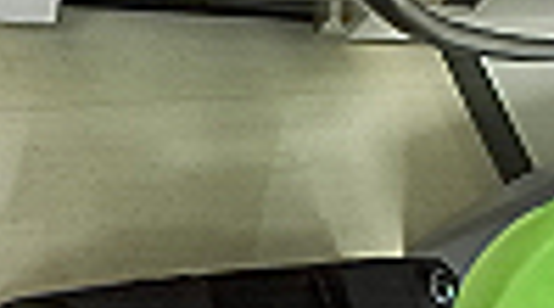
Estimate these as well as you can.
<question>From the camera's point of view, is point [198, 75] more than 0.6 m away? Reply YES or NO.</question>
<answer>YES</answer>
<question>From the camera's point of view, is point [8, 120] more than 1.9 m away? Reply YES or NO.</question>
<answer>NO</answer>
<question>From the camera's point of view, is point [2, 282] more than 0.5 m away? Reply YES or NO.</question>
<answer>YES</answer>
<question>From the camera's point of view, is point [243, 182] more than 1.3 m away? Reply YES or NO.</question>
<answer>NO</answer>
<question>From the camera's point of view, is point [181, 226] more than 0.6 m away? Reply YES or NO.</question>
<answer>YES</answer>
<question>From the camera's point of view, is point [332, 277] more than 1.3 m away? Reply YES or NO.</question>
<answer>NO</answer>
